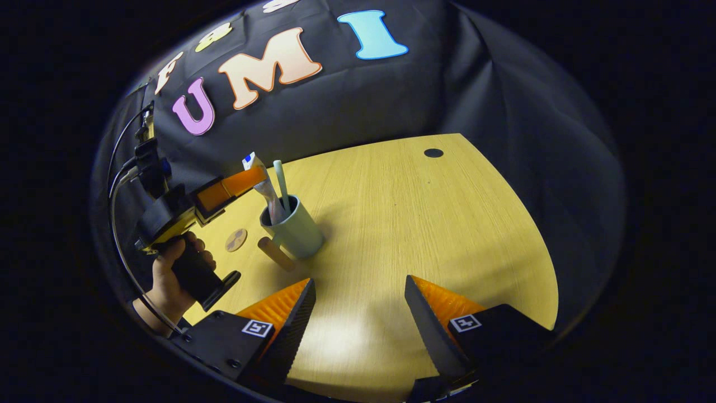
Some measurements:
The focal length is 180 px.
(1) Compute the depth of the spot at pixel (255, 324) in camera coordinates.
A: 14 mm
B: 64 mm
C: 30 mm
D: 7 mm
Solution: B: 64 mm
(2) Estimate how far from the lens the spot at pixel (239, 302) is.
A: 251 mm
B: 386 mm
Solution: A: 251 mm
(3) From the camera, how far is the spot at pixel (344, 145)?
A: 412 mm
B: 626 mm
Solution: B: 626 mm
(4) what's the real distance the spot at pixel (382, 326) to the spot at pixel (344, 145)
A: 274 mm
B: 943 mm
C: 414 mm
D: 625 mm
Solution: D: 625 mm
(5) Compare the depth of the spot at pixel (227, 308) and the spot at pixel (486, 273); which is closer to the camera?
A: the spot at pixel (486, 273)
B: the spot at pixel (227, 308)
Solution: A: the spot at pixel (486, 273)
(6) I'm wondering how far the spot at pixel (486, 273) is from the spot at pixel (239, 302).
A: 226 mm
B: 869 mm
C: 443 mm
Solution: C: 443 mm
